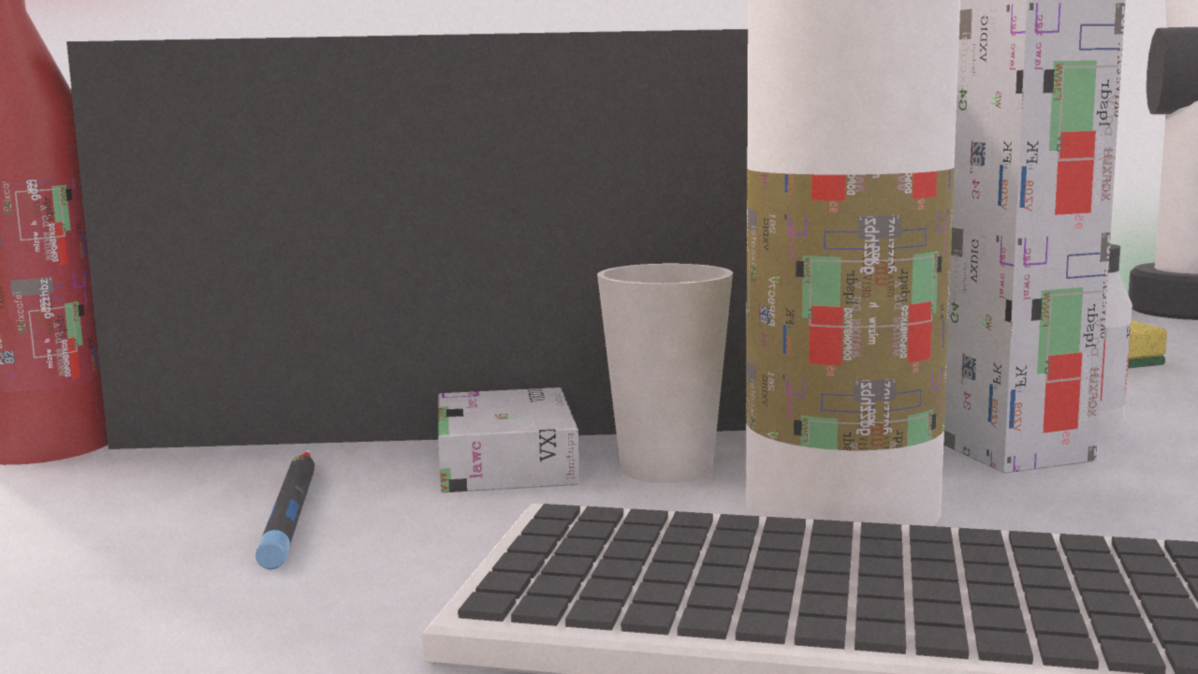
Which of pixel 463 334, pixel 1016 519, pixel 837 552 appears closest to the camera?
pixel 837 552

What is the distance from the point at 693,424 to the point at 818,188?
0.150 m

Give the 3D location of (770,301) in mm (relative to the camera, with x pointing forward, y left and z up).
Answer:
(521, -73, 15)

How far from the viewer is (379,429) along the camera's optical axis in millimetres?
683

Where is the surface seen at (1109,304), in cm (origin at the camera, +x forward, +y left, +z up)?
(65.2, -27.1, 1.7)

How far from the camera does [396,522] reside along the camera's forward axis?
55.5 centimetres

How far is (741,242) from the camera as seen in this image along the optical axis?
67.0 centimetres

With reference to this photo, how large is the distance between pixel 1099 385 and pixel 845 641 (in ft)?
0.940

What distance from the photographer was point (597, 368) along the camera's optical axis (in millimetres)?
681

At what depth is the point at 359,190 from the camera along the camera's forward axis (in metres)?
0.656

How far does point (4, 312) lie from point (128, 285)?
0.204 feet

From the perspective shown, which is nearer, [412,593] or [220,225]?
[412,593]

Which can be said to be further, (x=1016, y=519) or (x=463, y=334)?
(x=463, y=334)

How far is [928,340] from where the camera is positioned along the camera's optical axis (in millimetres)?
514

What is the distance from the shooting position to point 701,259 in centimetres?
67.1

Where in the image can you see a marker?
[285,513]

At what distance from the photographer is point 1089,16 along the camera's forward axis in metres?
0.573

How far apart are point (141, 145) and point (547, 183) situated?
0.215 metres
